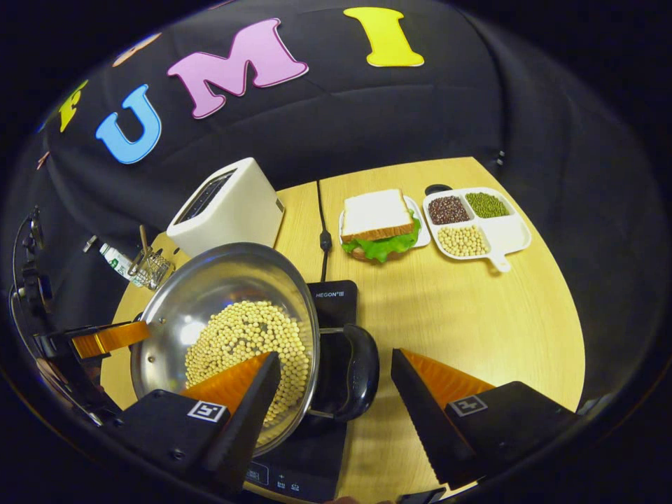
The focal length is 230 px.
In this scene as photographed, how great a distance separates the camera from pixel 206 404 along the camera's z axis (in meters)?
0.062

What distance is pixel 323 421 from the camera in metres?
0.150

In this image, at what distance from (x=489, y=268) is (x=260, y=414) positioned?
0.997 feet

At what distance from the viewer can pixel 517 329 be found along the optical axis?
18.3cm

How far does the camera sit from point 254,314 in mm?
246

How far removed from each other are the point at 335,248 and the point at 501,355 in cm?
29.8

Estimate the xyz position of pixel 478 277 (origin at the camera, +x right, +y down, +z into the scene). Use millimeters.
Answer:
(184, 36, 248)

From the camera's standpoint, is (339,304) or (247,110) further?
(247,110)

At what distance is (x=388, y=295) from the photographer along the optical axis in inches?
10.91

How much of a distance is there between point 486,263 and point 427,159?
49.5cm

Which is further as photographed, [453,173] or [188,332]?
[453,173]

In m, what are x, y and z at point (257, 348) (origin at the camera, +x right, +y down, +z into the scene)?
(-0.085, 0.118, 0.215)

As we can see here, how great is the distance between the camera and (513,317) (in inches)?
7.67

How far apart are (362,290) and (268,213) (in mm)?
250

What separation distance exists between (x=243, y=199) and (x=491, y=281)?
1.298 ft

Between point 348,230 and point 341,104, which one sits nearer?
point 348,230

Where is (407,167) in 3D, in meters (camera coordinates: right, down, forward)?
(0.165, -0.223, 0.474)

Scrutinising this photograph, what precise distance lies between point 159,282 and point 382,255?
0.575 meters

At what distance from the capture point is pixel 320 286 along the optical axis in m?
0.266

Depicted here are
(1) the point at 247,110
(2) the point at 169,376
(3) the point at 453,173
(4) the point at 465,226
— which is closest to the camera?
(2) the point at 169,376

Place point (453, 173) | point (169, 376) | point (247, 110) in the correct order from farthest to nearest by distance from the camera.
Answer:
point (247, 110)
point (453, 173)
point (169, 376)

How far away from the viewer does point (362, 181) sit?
481mm

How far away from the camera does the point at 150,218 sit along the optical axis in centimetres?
69.3
